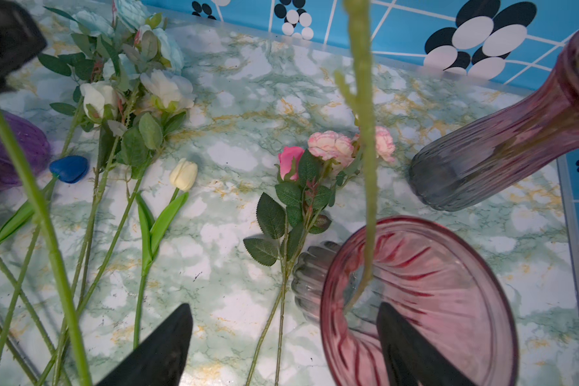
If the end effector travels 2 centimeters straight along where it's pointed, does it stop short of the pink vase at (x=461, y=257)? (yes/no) yes
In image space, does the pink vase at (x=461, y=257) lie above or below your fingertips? above
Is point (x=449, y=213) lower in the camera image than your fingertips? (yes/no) no
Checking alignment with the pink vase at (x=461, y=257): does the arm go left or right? right
